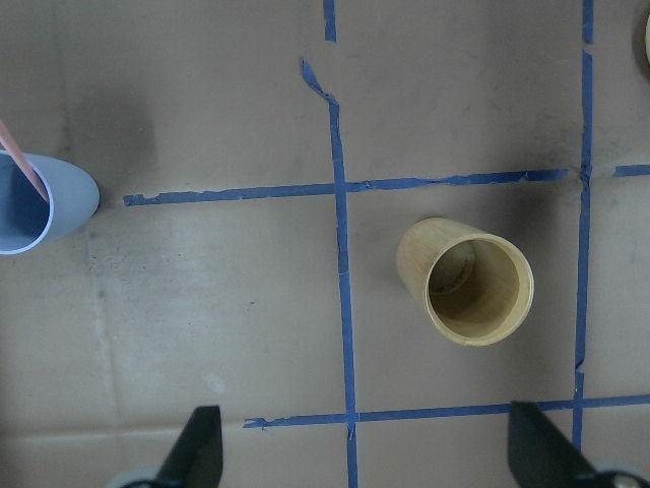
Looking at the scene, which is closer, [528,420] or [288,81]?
[528,420]

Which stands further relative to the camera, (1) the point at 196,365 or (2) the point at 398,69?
(1) the point at 196,365

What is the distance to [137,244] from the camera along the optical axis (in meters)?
0.46

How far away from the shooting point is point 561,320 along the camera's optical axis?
0.47m

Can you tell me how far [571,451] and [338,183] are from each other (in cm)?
35.6

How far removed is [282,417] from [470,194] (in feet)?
0.97

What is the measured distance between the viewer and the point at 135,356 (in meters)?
0.48

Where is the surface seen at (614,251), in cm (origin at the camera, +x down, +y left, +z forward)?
(1.1, -28.0, 46.1)

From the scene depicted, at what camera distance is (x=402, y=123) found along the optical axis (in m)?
0.44

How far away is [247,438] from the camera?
49.2cm

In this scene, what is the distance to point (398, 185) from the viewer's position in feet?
1.48

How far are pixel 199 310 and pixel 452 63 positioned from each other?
33.9cm

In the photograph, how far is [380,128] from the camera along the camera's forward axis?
1.450 ft

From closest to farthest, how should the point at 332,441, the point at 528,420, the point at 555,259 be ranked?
the point at 528,420 → the point at 555,259 → the point at 332,441

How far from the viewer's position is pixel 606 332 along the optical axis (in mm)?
474

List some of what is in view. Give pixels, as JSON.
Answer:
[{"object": "cup", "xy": [41, 203]}]

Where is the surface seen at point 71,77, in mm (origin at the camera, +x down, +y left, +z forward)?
(-151, 241, 434)

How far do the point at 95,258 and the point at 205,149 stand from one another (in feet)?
0.51
